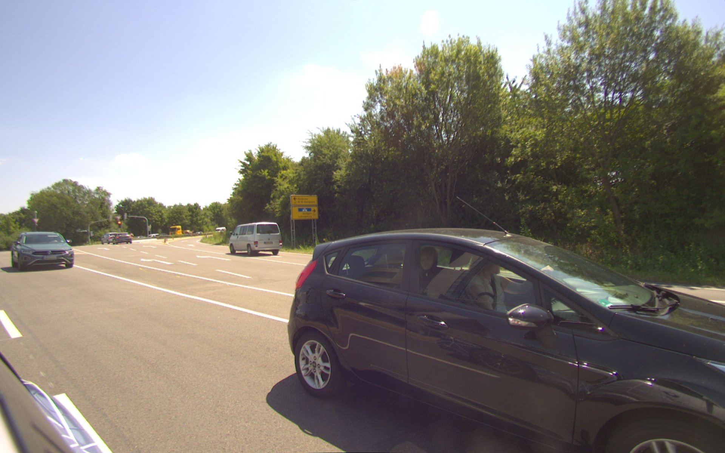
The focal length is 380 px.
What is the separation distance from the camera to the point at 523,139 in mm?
18883

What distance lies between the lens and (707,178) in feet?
47.8

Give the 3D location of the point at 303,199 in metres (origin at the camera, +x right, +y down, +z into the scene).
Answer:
(-4.10, -1.91, 28.87)

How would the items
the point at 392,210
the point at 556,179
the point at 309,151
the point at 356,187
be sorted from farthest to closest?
the point at 309,151 > the point at 392,210 > the point at 356,187 > the point at 556,179

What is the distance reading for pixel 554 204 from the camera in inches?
702

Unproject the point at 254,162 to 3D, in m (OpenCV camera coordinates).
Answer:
(-11.82, -7.06, 43.32)

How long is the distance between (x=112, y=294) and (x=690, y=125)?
18464mm

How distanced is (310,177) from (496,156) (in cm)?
1682

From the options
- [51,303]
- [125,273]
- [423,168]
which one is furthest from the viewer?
[423,168]

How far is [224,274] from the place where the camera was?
12.7 metres

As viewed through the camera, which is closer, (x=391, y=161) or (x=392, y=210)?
(x=391, y=161)

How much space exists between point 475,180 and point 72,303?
19819mm

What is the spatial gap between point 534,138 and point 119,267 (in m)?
18.1

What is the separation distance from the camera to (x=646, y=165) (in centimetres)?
1467

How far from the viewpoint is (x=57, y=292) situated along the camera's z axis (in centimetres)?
959

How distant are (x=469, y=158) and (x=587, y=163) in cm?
805

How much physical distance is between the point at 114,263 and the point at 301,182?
16517 millimetres

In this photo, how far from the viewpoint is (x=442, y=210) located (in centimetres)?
2341

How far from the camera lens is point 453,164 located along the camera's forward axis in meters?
22.8

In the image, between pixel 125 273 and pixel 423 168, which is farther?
pixel 423 168

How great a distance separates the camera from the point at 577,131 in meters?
16.2

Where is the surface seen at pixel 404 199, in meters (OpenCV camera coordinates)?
(3.03, -1.59, 23.84)

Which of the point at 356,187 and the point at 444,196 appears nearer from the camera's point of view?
the point at 444,196
